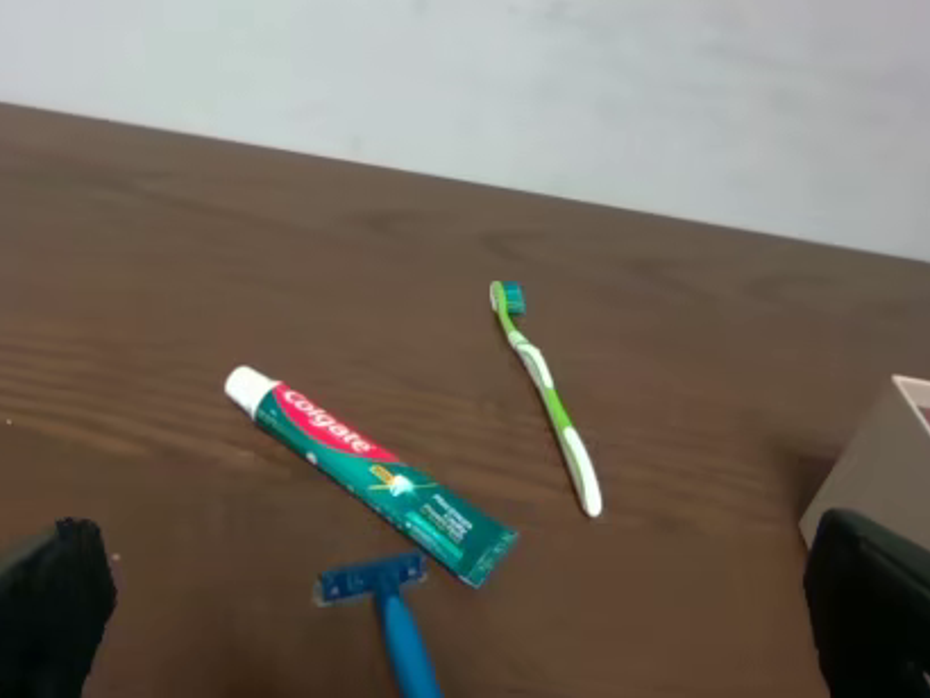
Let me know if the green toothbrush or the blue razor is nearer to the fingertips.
the blue razor
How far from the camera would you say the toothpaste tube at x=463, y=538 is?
about 29.2 cm
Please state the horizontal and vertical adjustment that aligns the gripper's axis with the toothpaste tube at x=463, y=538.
right by 0.9 cm and down by 14.4 cm
